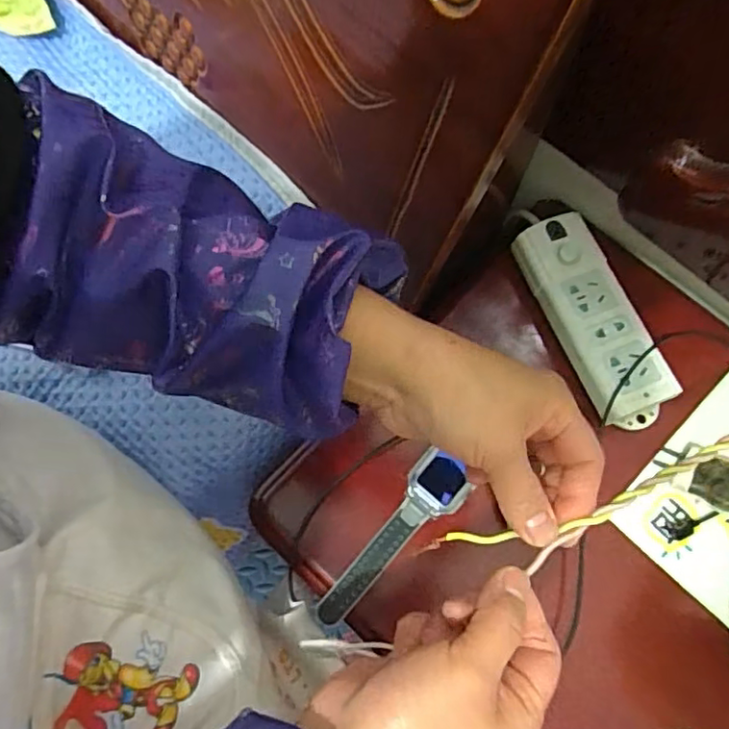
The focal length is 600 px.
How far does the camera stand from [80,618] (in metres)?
0.332

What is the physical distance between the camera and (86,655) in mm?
330

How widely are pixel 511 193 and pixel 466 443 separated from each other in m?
0.301

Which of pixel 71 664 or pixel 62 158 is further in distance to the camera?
pixel 71 664

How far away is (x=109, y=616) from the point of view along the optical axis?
33.6 centimetres

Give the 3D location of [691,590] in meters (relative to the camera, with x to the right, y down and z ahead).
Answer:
(0.233, 0.161, 0.426)

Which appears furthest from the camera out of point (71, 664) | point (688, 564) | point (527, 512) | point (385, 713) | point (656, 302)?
point (656, 302)

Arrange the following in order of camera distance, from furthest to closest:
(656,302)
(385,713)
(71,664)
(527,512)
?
(656,302) → (71,664) → (527,512) → (385,713)

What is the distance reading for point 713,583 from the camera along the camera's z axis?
42.6 centimetres

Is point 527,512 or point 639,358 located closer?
point 527,512

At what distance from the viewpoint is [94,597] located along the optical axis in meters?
0.335

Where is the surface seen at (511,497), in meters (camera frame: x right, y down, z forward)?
(0.066, 0.060, 0.272)

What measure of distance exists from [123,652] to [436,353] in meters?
0.255

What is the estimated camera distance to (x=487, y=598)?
26.0cm

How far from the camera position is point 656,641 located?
45.8 centimetres

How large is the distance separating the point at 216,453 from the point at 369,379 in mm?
253

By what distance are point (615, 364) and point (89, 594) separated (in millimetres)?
379

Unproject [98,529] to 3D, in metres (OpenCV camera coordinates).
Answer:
(-0.152, 0.094, 0.342)

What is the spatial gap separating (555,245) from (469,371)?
0.254 meters

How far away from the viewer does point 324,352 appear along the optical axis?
0.254 metres

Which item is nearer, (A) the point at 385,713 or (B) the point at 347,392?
(A) the point at 385,713

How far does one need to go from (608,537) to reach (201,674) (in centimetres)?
34.1

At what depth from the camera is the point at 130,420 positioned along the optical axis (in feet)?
1.546
